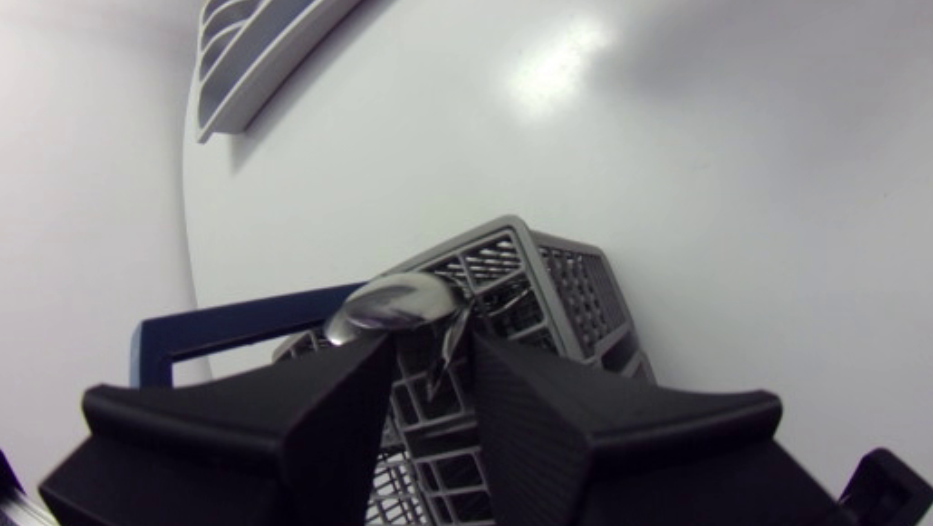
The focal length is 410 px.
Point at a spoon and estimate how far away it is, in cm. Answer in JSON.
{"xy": [395, 311], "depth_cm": 10.9}
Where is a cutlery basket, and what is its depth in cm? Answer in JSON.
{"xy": [544, 283], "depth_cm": 11.4}
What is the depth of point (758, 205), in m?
0.17
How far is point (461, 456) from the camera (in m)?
0.13
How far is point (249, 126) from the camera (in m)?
0.46
